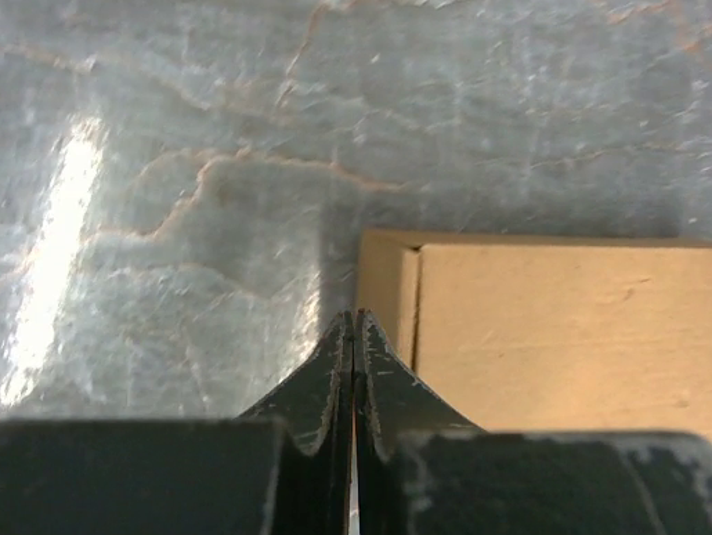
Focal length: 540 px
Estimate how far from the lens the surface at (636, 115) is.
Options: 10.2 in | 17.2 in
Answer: 10.2 in
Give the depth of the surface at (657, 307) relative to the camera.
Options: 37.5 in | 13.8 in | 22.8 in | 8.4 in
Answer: 8.4 in
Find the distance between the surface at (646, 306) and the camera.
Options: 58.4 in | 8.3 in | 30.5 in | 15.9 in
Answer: 8.3 in
